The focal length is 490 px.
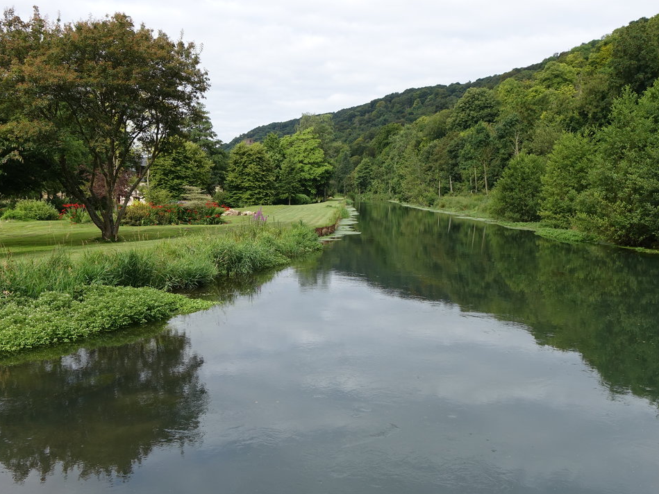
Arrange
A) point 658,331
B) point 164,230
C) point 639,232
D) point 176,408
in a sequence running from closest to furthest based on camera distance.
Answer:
point 176,408 → point 658,331 → point 639,232 → point 164,230

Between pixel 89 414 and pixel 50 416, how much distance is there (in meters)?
0.46

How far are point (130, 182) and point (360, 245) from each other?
18.4 metres

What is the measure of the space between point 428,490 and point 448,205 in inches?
2146

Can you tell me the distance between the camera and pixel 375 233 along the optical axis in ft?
99.6

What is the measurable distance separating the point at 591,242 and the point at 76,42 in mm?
23998

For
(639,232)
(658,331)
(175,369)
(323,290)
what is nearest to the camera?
(175,369)

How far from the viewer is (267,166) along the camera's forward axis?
174 feet

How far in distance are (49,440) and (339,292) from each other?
8.42m

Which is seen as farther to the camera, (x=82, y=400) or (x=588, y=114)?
(x=588, y=114)

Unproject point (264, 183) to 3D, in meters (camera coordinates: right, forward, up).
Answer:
(-6.77, 51.99, 6.67)

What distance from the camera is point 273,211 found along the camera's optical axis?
40497mm

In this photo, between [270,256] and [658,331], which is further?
[270,256]

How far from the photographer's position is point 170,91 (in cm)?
1789

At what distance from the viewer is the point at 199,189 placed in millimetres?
36766

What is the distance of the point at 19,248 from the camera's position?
1675 centimetres

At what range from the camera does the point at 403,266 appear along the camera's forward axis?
17.8 meters

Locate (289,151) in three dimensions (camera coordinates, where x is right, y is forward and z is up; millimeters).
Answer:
(-5250, 65438, 12645)

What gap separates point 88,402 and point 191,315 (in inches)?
177

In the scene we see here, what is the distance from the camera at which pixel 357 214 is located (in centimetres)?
5180

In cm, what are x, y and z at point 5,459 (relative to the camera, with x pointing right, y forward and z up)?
(-332, 528, -219)

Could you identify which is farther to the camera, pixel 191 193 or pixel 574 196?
pixel 191 193

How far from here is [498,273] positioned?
1604cm
